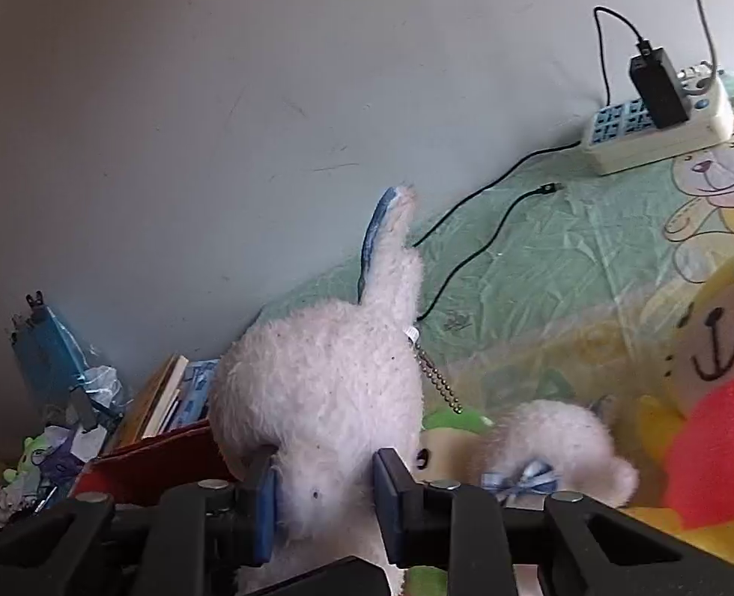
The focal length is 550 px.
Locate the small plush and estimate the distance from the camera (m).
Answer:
[552,445], 0.261 m

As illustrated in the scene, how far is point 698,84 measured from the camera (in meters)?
0.471

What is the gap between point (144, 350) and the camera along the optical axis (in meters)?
1.054

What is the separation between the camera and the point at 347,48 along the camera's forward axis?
62.1 cm

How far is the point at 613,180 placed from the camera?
52.6 cm

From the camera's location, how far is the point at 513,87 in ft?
2.009

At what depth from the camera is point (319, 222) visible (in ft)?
2.586

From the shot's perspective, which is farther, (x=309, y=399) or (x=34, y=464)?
(x=34, y=464)

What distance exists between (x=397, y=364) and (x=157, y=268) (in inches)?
33.31

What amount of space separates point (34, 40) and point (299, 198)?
0.480 meters

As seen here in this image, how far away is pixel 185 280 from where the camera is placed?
915mm

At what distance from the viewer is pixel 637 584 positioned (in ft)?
0.196

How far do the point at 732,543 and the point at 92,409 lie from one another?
3.315 feet

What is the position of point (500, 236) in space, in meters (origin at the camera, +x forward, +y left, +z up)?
(0.593, -0.145, 0.067)

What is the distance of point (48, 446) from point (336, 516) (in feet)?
3.882

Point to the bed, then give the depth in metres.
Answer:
(589,258), 0.470 metres

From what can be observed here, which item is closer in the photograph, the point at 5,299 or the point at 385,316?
the point at 385,316

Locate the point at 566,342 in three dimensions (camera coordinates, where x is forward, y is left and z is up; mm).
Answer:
(415, -155, -33)

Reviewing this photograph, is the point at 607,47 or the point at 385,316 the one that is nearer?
the point at 385,316
